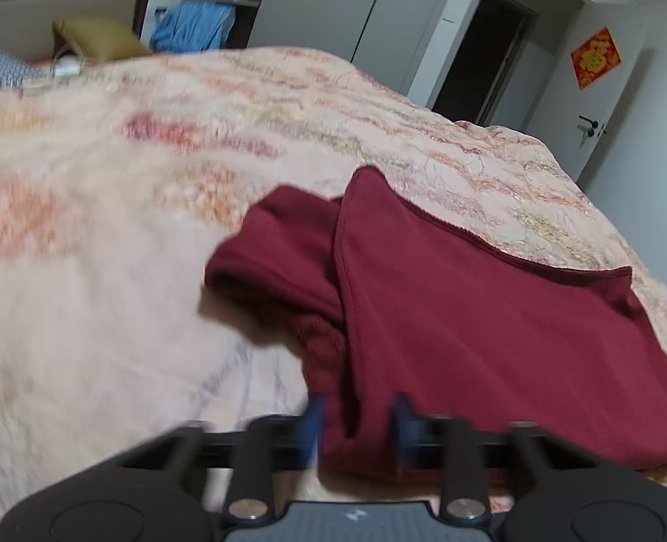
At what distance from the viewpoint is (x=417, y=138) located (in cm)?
87.0

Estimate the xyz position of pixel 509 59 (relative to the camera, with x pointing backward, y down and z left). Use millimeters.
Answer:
(-3420, -2504, -1939)

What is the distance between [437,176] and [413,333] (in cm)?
48.9

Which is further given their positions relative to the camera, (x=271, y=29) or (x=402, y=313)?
(x=271, y=29)

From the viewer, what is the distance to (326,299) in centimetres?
19.9

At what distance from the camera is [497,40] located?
3385mm

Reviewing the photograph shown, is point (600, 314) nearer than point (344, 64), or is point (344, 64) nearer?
point (600, 314)

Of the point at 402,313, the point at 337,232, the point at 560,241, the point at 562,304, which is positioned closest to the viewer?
the point at 402,313

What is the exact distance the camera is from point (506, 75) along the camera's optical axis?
3496 mm

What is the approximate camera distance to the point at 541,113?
7.843 ft

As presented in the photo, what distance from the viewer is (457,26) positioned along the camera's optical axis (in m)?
2.240

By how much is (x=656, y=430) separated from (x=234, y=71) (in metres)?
1.197

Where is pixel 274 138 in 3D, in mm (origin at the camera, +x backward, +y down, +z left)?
(-509, -192, 86)

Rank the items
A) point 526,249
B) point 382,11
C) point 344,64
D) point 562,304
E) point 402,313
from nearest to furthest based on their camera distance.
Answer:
point 402,313, point 562,304, point 526,249, point 344,64, point 382,11

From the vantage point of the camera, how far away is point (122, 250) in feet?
0.732

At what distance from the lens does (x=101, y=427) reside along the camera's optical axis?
0.430 ft

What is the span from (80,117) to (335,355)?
0.523 meters

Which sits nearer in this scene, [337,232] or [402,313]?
[402,313]

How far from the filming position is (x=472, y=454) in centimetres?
7.6

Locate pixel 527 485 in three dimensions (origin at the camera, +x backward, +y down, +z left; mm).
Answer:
(-64, 47, -43)

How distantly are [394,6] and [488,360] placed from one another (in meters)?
2.870

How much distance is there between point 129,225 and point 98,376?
135mm

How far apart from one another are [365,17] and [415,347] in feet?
9.381
